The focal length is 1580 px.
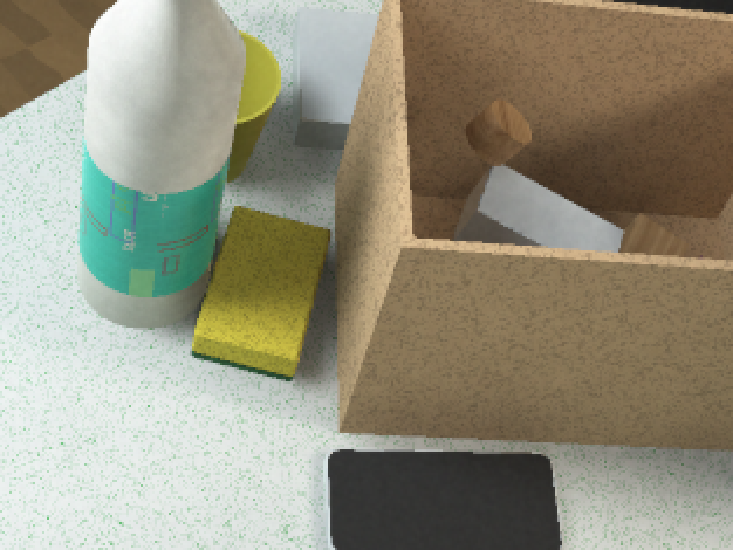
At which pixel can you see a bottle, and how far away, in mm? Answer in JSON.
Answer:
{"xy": [158, 141], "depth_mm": 886}

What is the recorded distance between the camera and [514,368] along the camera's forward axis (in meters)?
0.97

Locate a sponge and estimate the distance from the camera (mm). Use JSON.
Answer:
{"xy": [261, 293], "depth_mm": 1050}

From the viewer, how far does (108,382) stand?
1.03 meters

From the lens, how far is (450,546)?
1.00 m

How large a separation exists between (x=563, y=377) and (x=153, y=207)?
27.4 cm

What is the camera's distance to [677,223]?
1178 mm

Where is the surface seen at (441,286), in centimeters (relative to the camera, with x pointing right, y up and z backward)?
(4.3, -0.7, -89.3)

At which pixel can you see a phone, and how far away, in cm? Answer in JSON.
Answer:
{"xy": [441, 506], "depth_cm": 101.4}

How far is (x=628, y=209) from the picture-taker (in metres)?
1.17

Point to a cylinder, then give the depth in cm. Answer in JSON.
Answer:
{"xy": [497, 132], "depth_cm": 100.2}

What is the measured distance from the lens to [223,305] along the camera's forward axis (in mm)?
1040

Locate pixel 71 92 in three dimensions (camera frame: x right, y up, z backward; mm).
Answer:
(-214, 133, -1152)

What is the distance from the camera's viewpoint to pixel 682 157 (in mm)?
1120

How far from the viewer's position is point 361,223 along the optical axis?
1.00 meters
